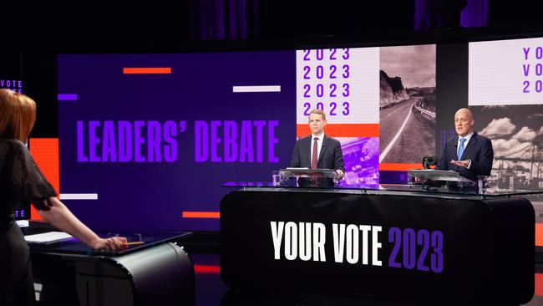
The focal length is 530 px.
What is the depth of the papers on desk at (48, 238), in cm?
252.2
